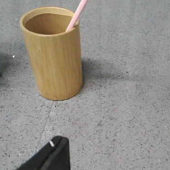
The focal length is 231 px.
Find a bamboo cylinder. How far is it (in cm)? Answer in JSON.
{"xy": [54, 55], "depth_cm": 32.7}
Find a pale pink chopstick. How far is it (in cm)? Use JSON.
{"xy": [83, 2], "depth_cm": 29.1}
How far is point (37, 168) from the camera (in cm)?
8.3
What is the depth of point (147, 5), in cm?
65.9
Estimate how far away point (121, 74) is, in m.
0.454
